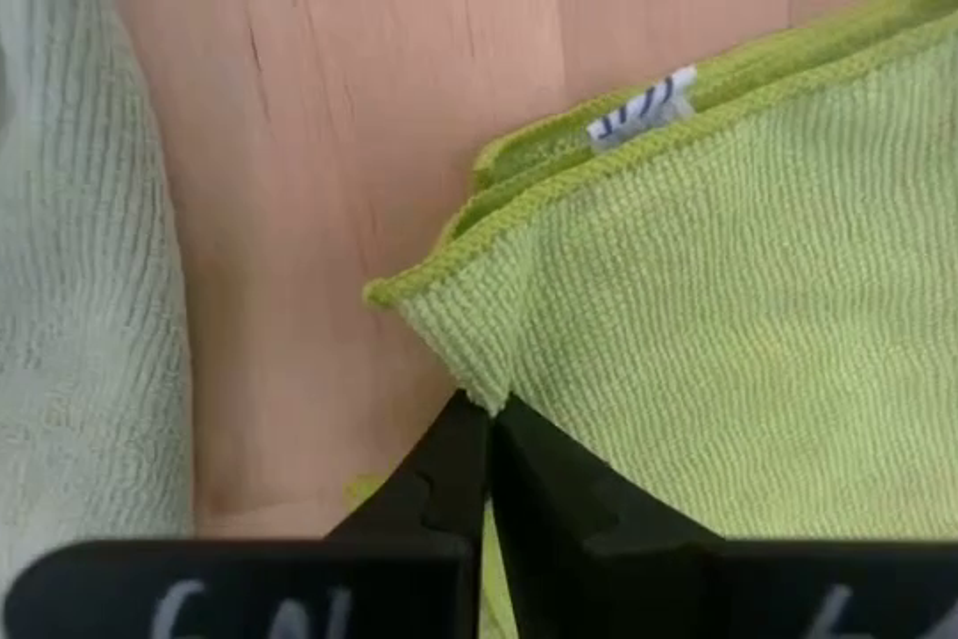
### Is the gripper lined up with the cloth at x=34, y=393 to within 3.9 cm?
No

